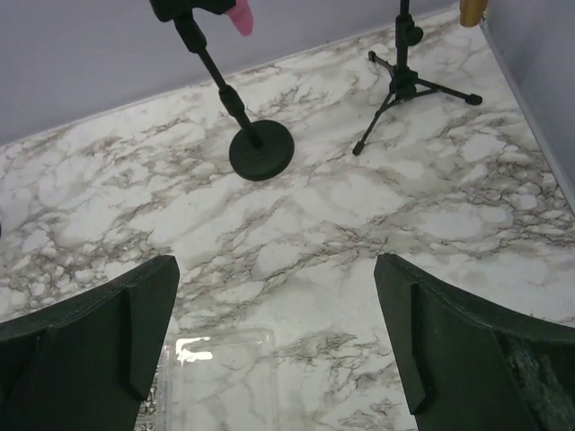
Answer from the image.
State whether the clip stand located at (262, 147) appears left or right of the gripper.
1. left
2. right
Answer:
1. left
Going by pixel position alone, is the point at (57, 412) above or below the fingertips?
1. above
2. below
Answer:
2. below
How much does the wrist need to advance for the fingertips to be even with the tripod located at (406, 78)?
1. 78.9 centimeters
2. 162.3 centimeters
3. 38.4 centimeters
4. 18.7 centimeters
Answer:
3. 38.4 centimeters
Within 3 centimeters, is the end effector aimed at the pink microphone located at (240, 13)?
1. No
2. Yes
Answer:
1. No
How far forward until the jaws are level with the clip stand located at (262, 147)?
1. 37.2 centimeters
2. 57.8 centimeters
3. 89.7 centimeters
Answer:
1. 37.2 centimeters
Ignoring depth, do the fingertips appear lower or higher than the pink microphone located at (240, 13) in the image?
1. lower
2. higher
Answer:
1. lower
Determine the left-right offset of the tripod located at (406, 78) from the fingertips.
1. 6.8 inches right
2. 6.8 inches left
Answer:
1. 6.8 inches right
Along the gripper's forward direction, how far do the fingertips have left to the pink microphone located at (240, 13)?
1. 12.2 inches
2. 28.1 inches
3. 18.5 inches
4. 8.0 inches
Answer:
1. 12.2 inches
